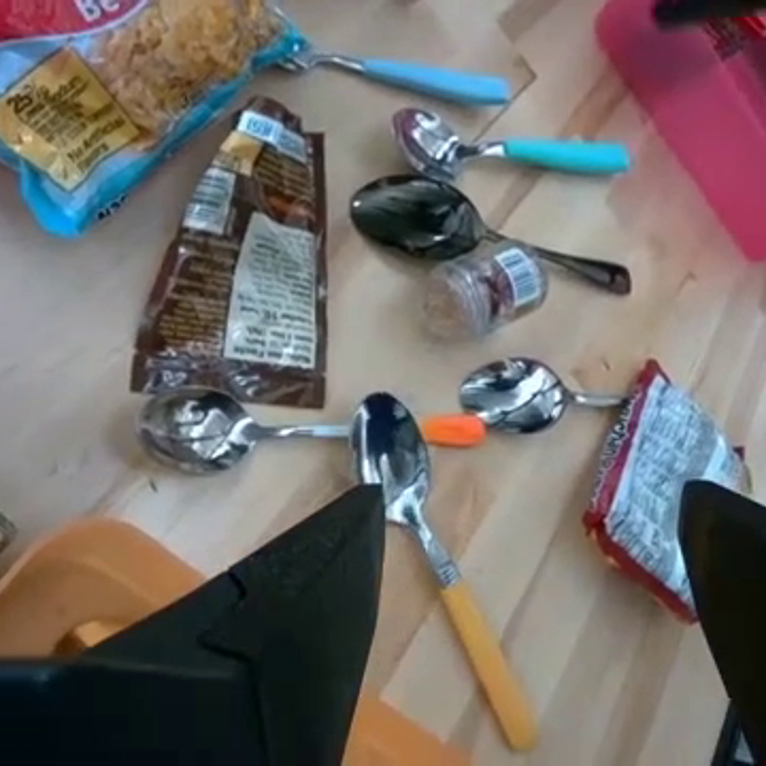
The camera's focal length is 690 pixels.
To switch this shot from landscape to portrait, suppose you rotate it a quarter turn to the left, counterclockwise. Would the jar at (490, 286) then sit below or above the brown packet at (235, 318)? Above
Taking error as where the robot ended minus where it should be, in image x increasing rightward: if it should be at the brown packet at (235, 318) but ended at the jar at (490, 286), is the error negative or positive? Positive
